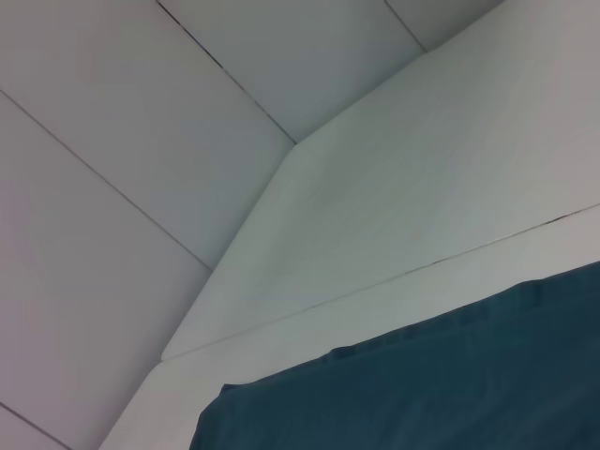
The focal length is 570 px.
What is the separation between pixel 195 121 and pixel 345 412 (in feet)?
2.660

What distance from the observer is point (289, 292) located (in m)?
0.715

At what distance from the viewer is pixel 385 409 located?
0.421 meters

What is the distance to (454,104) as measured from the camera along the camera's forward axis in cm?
75.2

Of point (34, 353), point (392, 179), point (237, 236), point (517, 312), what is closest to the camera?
point (517, 312)

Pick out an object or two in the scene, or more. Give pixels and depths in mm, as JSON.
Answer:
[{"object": "white panelled wall", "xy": [142, 112], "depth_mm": 1068}]

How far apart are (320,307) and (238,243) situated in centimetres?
47.6

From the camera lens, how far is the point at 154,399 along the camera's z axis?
81.3cm

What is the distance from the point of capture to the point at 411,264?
541 mm

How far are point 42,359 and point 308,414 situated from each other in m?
0.547

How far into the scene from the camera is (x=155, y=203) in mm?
1043

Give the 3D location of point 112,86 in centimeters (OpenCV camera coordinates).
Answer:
(-35.1, -25.7, 104.4)

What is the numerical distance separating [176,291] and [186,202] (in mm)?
172

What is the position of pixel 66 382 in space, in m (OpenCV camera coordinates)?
(-0.365, 0.238, 0.875)

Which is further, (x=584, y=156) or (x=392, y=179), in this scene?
(x=392, y=179)

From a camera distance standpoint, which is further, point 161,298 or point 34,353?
point 161,298

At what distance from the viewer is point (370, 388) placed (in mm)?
452

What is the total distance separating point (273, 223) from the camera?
990 mm
